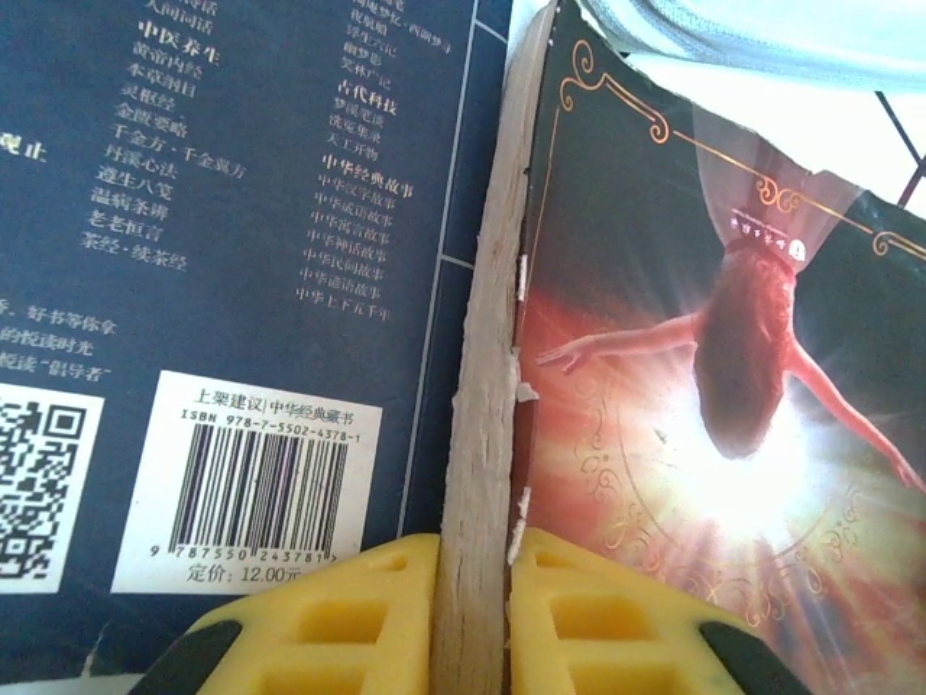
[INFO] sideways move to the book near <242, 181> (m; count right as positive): -0.035
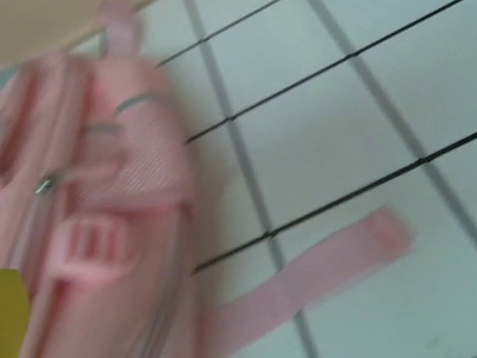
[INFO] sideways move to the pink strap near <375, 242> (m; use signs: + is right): 0.068
